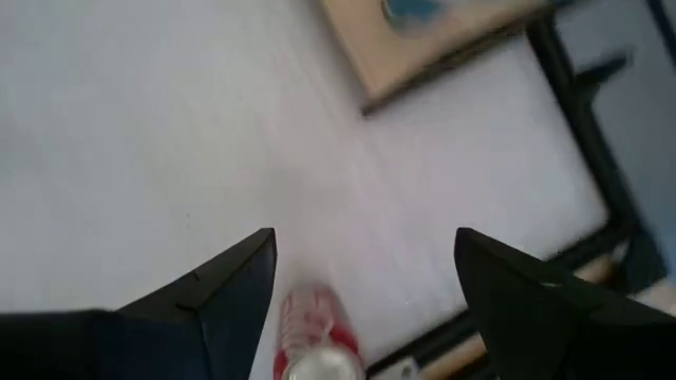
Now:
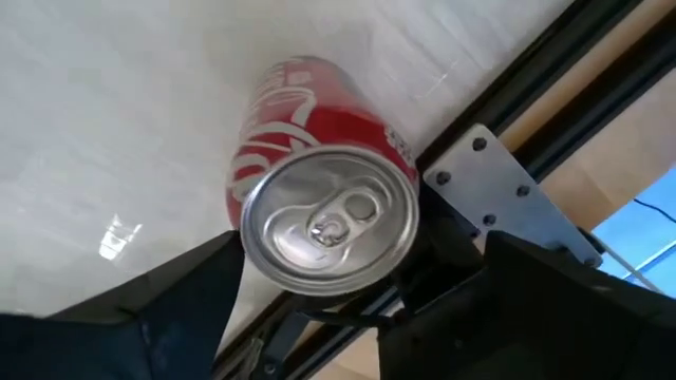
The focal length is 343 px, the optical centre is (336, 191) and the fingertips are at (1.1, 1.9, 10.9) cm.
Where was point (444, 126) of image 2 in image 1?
[387, 353]
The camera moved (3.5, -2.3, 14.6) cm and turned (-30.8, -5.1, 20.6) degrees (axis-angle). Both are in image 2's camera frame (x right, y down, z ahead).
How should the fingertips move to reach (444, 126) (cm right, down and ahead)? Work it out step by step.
Same point in image 1: (387, 353)
Lens distortion: small, but the point shifts too little to triangulate reliably
Estimated depth ≈ 22.6 cm
Right of the camera = (x - centre x) × depth / focal length = (444 - 336) × 22.6 / 343 = 7.1 cm
Down from the camera = (y - centre y) × depth / focal length = (126 - 191) × 22.6 / 343 = -4.3 cm
Offset = (right, down, depth) - fingertips = (7.1, -4.3, 22.6) - (1.1, 1.9, 10.9) = (6.0, -6.2, 11.7) cm
Between the fingers? no
